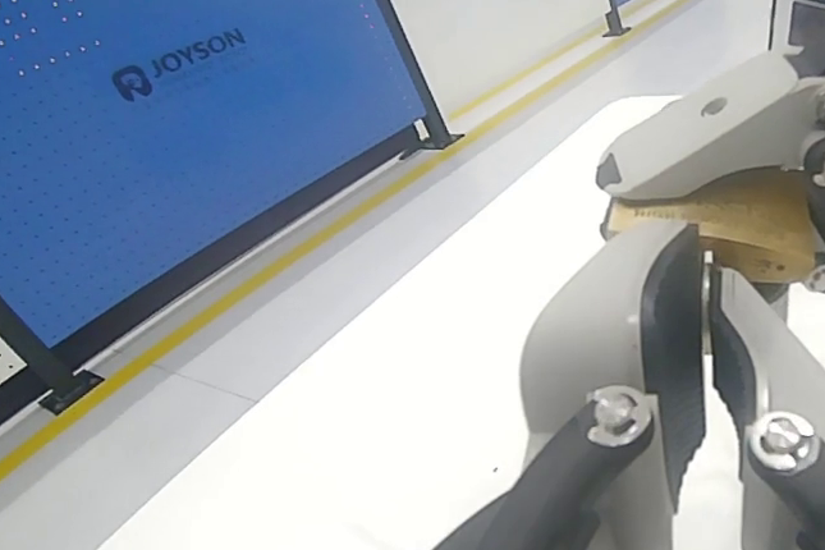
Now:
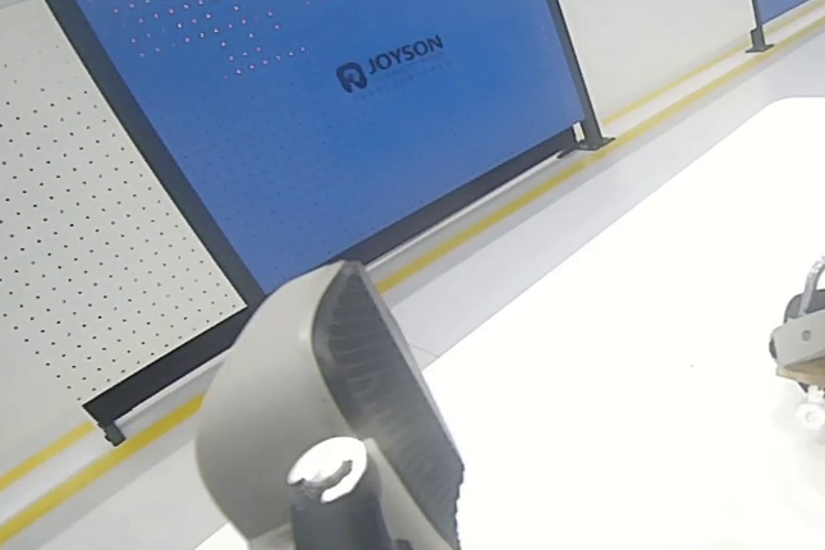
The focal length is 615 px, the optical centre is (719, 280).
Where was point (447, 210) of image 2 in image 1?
[269, 227]
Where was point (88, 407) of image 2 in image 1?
out of view
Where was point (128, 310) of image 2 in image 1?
out of view
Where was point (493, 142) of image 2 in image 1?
[319, 146]
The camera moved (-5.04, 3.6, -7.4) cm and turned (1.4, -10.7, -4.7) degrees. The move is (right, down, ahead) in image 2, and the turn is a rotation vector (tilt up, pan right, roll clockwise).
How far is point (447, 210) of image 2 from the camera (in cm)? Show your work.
Match in image 1: (269, 227)
Lens distortion: too large to triangulate
Depth by eye: about 227.1 cm
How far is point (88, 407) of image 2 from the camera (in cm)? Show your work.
Match in image 1: out of view, so can't triangulate
Depth by eye: about 154.3 cm
